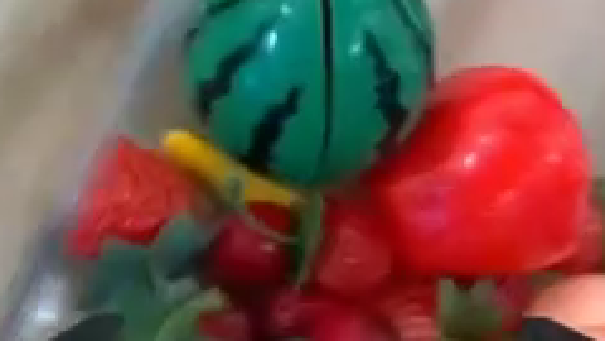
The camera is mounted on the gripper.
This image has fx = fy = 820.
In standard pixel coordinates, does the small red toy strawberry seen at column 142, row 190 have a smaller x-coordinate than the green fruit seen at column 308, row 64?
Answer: yes
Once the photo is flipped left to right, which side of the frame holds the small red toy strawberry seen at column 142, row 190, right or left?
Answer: right
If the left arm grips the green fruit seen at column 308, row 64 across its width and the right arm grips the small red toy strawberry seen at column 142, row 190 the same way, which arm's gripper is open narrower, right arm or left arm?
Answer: right arm
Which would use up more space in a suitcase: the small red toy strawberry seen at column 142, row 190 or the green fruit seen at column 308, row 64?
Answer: the green fruit
